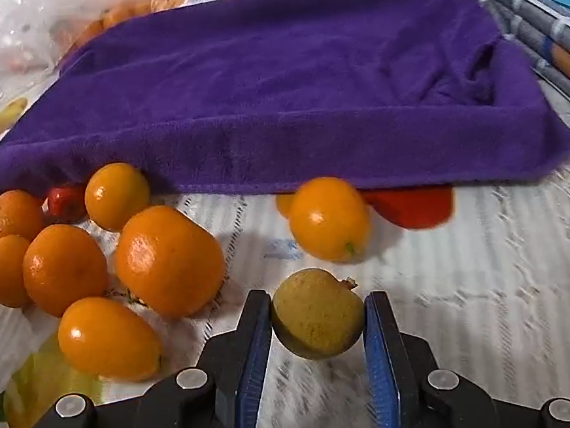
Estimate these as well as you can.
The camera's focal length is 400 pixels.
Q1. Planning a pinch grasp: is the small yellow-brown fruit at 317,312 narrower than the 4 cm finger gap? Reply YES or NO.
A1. YES.

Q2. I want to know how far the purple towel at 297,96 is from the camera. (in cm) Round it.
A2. 25 cm.

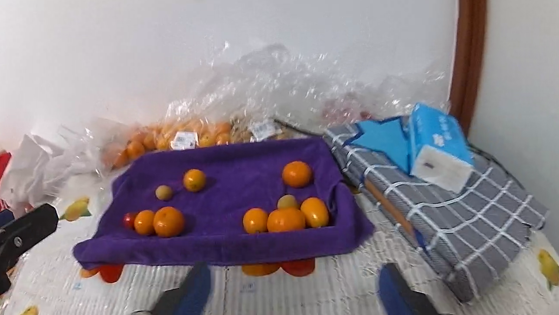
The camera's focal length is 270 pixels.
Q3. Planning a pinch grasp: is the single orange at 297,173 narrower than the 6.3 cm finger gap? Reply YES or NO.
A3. YES.

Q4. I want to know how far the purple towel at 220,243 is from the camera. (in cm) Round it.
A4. 28 cm.

